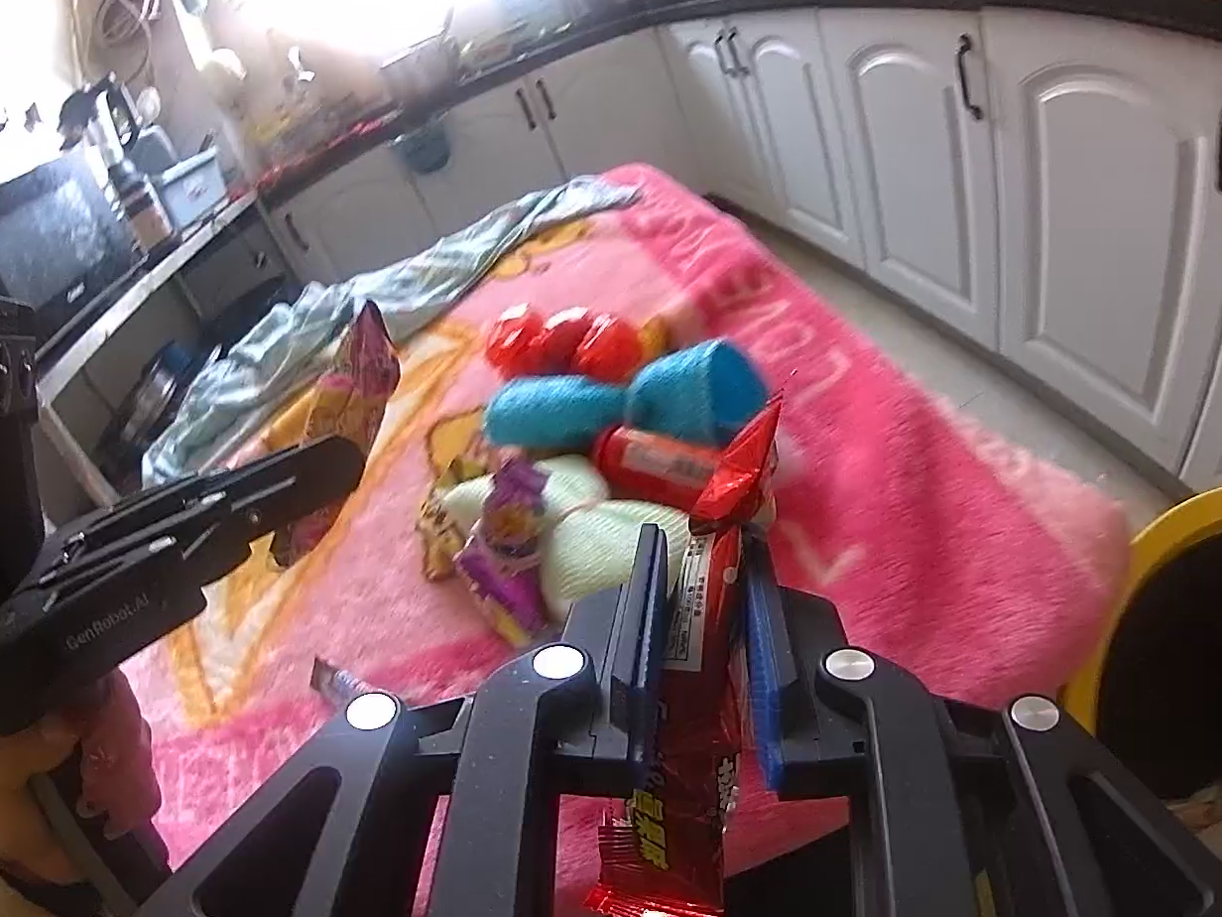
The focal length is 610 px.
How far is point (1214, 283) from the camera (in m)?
0.505
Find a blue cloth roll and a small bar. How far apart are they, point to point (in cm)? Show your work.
Blue cloth roll: pixel (639, 400), depth ≈ 33.1 cm
Small bar: pixel (336, 680), depth ≈ 25.8 cm
Offset across the image ≈ 22.2 cm
Depth offset = 33.1 - 25.8 = 7.3 cm
Total distance = √(offset across the image² + depth offset²) = √(22.2² + 7.3²) = 23.4 cm
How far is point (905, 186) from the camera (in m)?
1.008
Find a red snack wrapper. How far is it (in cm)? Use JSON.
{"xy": [698, 698], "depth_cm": 9.8}
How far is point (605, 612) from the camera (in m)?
0.094
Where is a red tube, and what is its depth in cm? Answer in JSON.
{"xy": [659, 457], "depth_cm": 30.2}
